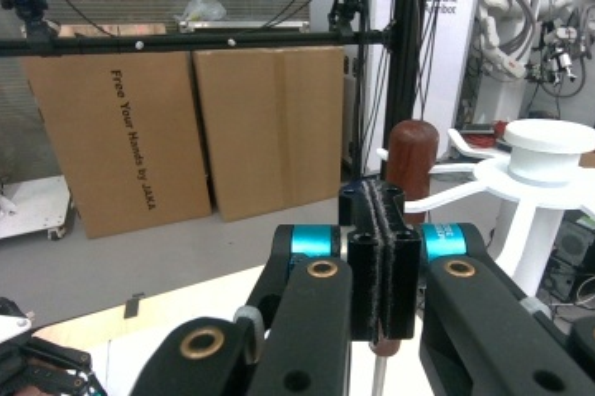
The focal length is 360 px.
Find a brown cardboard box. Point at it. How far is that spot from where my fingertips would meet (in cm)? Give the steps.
Where the fingertips would meet: pixel (359, 218), depth ≈ 11.2 cm
Brown cardboard box: pixel (270, 89), depth ≈ 178.5 cm
Ahead = object depth - fingertip depth = 178.5 - 11.2 = 167.3 cm
Right of the fingertips ≈ -31.1 cm
Down from the fingertips ≈ -54.1 cm
Distance = sqrt(ahead^2 + right^2 + down^2) = sqrt(167.3^2 + (-31.1)^2 + (-54.1)^2) = 178.6 cm
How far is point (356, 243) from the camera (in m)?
0.080
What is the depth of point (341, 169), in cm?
240.8
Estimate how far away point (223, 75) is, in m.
1.659
